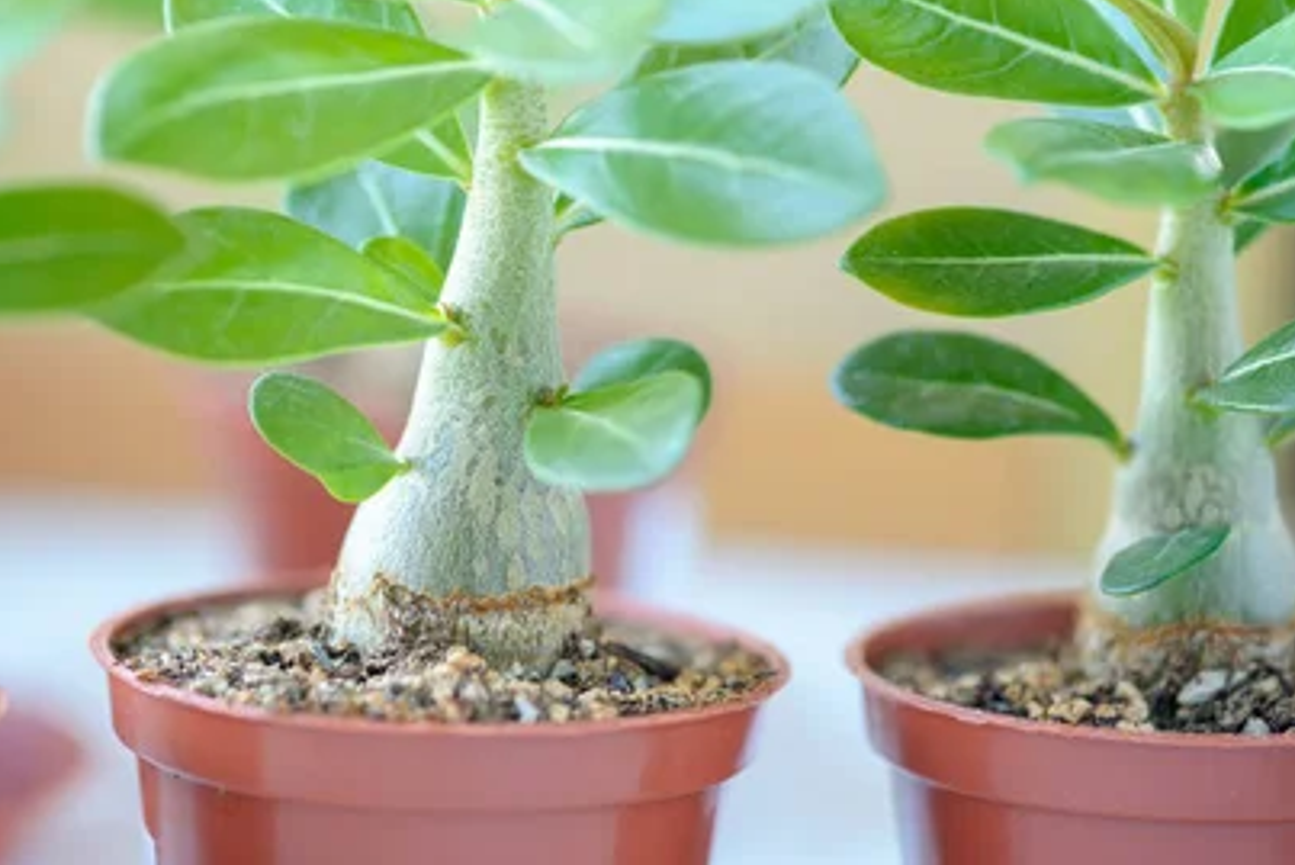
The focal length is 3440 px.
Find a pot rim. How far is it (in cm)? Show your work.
Position in the image: (425, 728)
Edge pixels: (91, 651), (779, 689)
Size in pixels = sqrt((779 - 91)**2 + (689 - 651)**2) = 689 px
Real size ~ 9.2 cm
Distance = focal length * real size / size in pixels = 3440 * 9.2 / 689 = 45.9 cm
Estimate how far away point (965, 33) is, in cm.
46.8
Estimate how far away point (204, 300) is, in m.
0.44
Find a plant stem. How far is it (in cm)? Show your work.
Position in the image: (473, 442)
Edge pixels: (454, 641), (525, 88)
Size in pixels = sqrt((525 - 454)**2 + (641 - 88)**2) = 558 px
Real size ~ 7.5 cm
Distance = focal length * real size / size in pixels = 3440 * 7.5 / 558 = 46.2 cm
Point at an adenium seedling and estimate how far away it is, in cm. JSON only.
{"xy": [496, 172], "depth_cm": 46.0}
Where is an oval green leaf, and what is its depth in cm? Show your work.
Position in the image: (274, 98)
Edge pixels: (91, 114), (486, 78)
Size in pixels = sqrt((486 - 91)**2 + (114 - 78)**2) = 397 px
Real size ~ 4.8 cm
Distance = focal length * real size / size in pixels = 3440 * 4.8 / 397 = 41.6 cm
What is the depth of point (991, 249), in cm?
47.6
